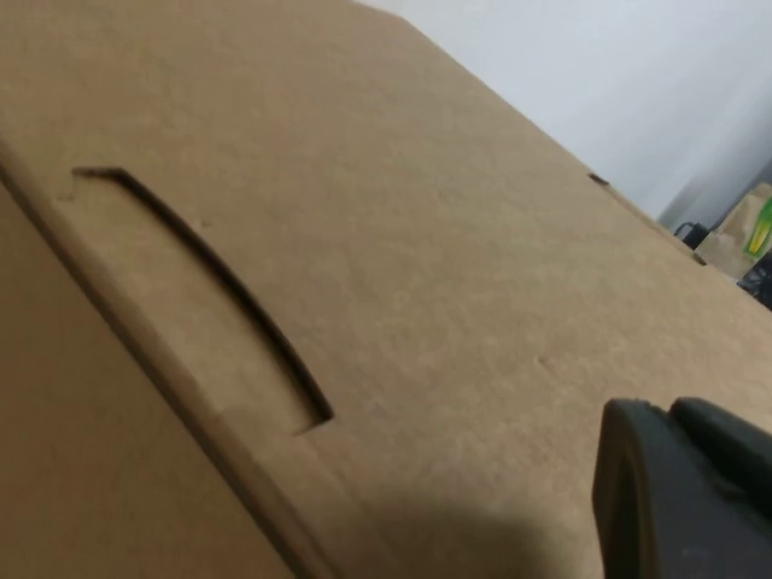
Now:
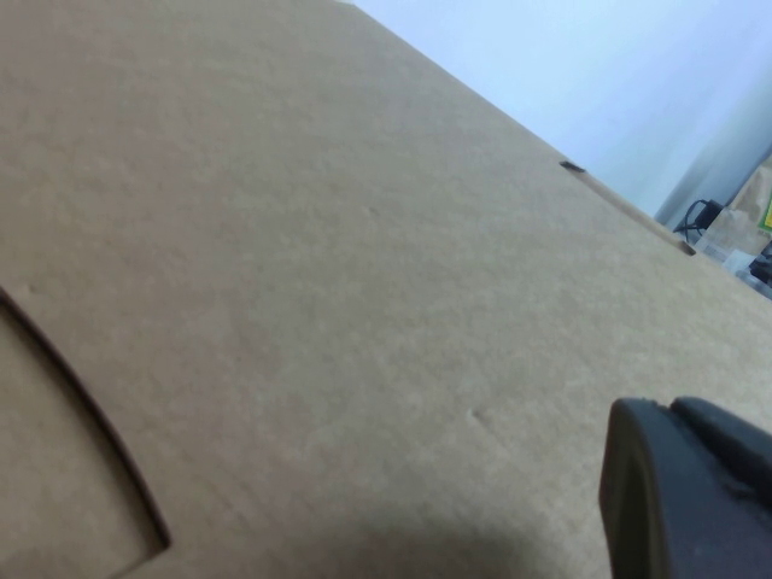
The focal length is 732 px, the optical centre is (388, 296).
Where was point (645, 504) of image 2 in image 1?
on the gripper
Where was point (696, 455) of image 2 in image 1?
on the gripper
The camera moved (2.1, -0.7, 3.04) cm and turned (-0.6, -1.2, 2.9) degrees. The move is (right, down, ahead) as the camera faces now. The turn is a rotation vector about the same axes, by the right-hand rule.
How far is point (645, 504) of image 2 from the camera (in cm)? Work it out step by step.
In image 1: it moves with the camera, so can't triangulate
Depth by eye ≈ 8.9 cm
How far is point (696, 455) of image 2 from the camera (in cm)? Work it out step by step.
In image 1: it moves with the camera, so can't triangulate
Depth by eye ≈ 9.5 cm
